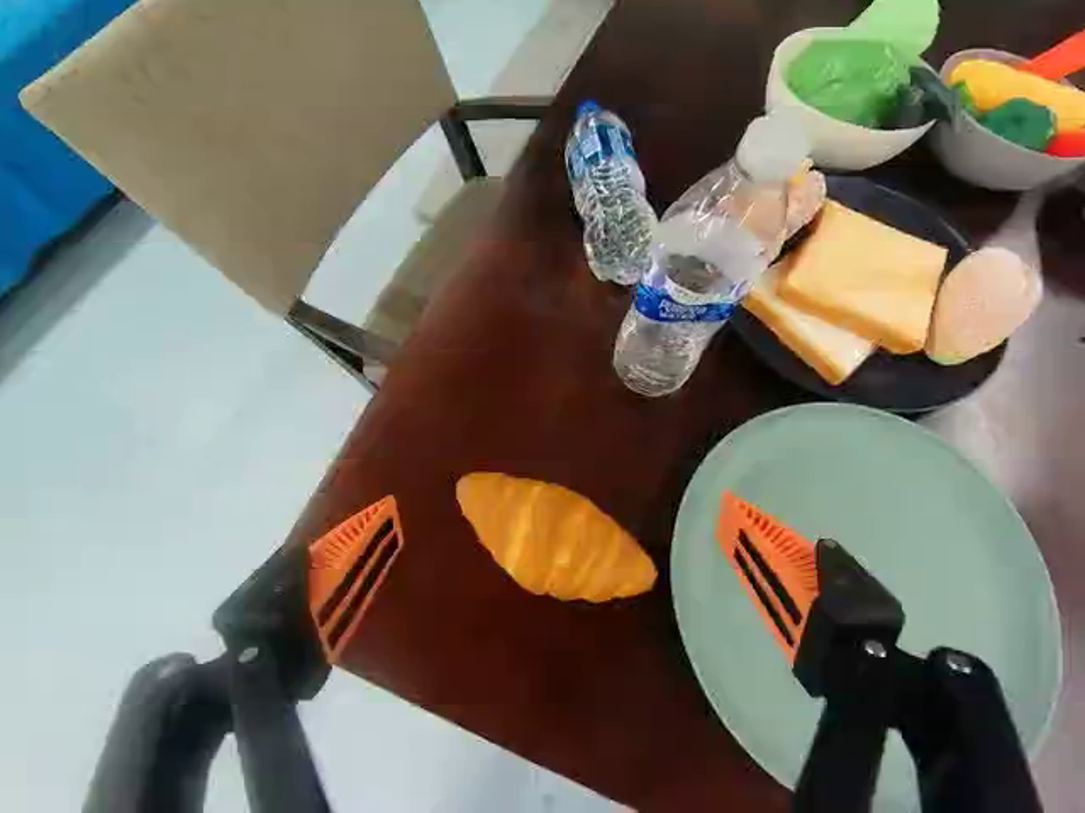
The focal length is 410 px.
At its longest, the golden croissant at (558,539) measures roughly 5.1 inches.
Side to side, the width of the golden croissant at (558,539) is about 2.6 inches.
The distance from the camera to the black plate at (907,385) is 12.8 inches.
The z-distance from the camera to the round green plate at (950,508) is 11.4 inches.
